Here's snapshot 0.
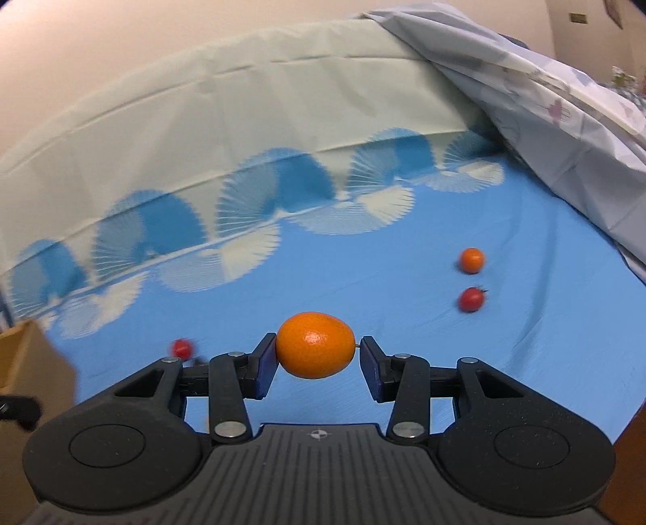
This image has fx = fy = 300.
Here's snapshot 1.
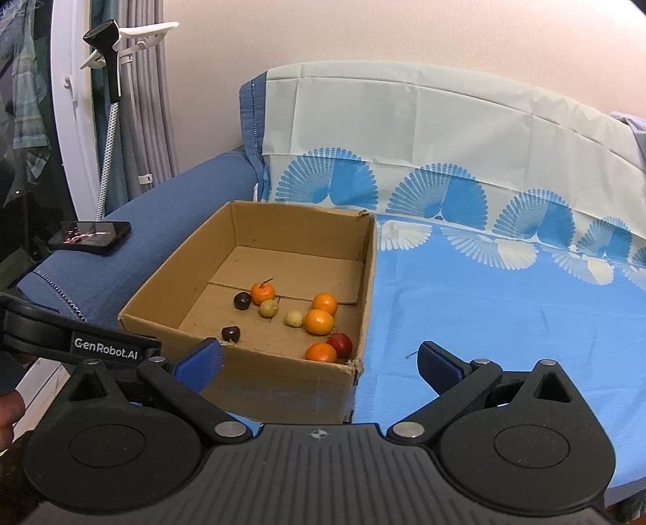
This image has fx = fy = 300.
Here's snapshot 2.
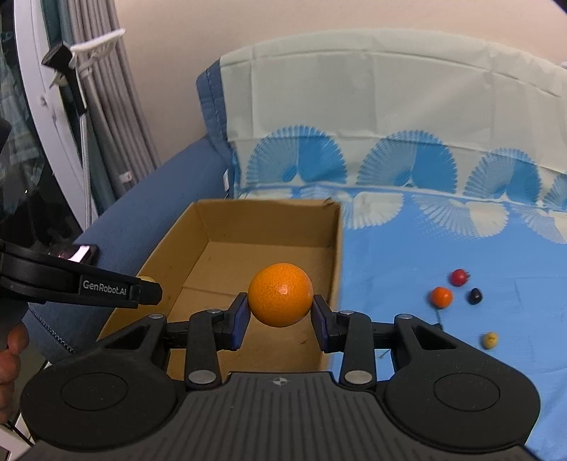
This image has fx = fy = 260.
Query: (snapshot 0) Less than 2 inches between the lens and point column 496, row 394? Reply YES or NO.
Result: NO.
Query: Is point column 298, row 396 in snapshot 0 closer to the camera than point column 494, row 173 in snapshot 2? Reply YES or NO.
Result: YES.
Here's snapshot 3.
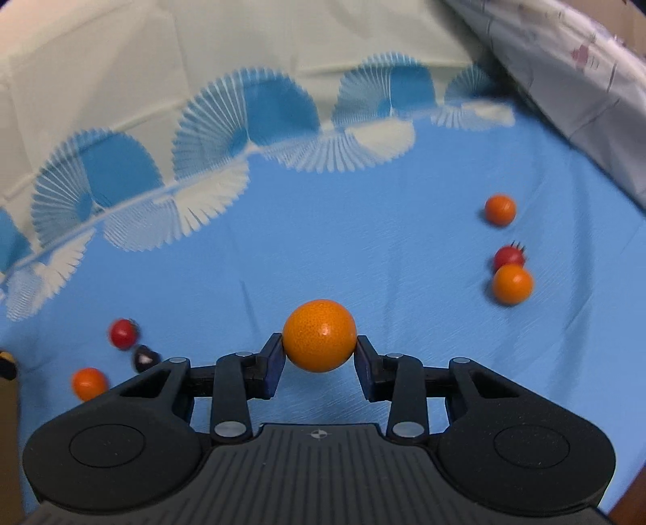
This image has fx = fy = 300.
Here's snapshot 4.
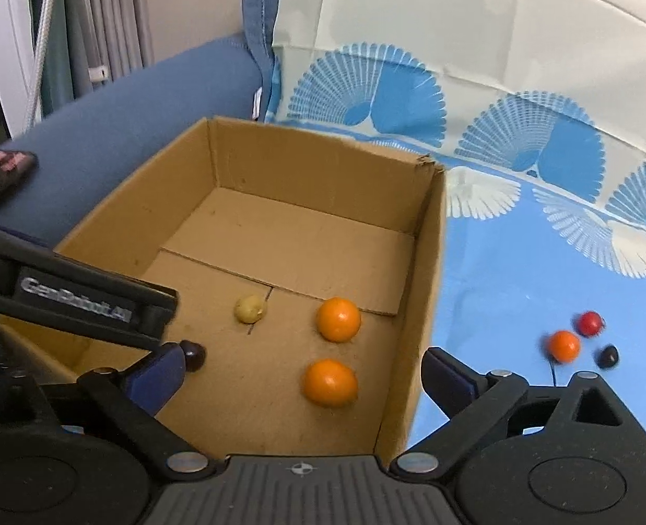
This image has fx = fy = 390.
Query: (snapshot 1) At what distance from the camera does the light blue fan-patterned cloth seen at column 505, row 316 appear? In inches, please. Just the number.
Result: 19.1
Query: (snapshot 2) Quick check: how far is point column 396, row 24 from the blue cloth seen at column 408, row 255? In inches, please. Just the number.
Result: 25.3
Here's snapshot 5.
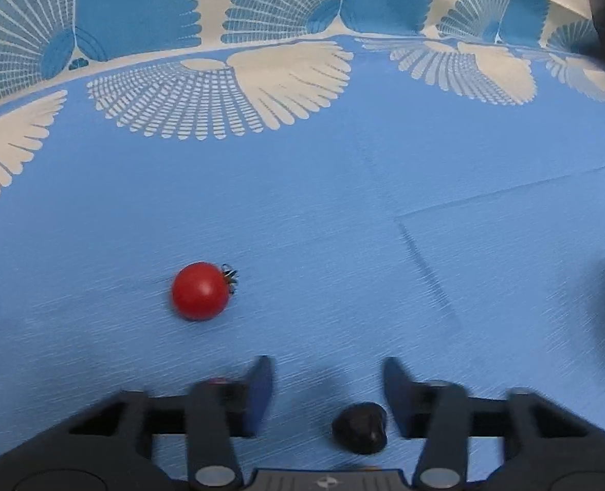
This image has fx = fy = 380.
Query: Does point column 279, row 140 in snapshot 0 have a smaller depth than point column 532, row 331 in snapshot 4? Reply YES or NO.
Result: NO.
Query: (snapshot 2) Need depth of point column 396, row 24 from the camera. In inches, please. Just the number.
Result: 20.3
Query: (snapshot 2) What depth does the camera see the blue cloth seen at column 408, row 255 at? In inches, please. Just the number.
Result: 18.9
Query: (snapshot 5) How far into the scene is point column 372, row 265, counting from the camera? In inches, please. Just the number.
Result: 9.2
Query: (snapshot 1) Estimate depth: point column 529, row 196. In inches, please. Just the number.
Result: 25.7
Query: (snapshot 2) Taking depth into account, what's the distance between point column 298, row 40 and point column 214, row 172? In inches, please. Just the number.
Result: 16.2
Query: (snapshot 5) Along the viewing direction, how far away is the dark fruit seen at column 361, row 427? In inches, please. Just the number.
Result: 5.9
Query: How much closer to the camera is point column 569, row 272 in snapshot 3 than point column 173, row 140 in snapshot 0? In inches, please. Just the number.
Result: 11.4
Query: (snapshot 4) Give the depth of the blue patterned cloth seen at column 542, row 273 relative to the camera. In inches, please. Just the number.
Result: 18.2
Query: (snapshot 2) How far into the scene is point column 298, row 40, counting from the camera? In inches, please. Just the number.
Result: 21.0
